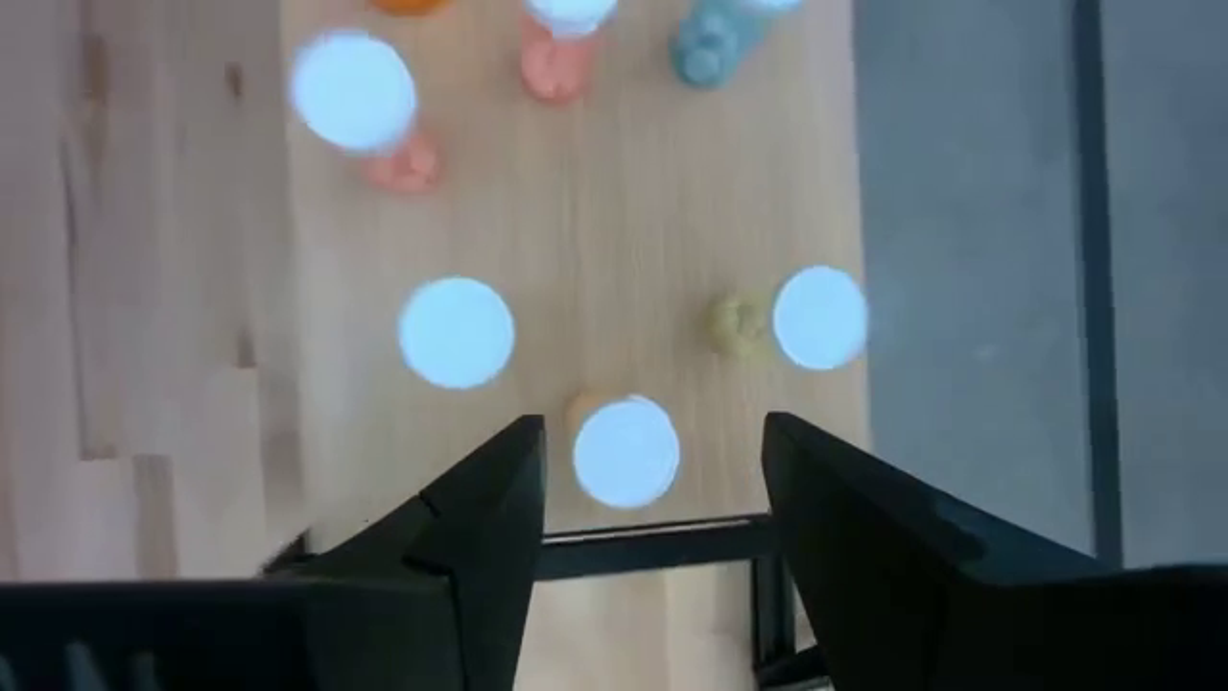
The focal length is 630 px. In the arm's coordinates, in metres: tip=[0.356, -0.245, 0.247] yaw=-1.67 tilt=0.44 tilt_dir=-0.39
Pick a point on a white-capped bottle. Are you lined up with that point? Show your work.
White-capped bottle: at (628, 455)
Where the gripper would land: (627, 431)
Error right in the picture ≈ 0.000 m
Error up in the picture ≈ -0.006 m
Picture right, in the arm's axes = (cos(yaw), sin(yaw)) = (cos(-1.67), sin(-1.67)) = (-0.099, -0.995)
Picture up, in the arm's axes = (-sin(yaw), cos(yaw)) = (0.995, -0.099)
Move = error right × picture right + error up × picture up = 0.000 × (-0.099, -0.995) + (-0.006) × (0.995, -0.099) = (-0.006, 0.001) m
New position = tip + move = (0.356, -0.245) + (-0.006, 0.001) = (0.350, -0.244) m
Distance to move = √((-0.006)² + 0.001²) = 0.006 m
Lined up (within 0.02 m)? 0.006 < 0.02, so yes
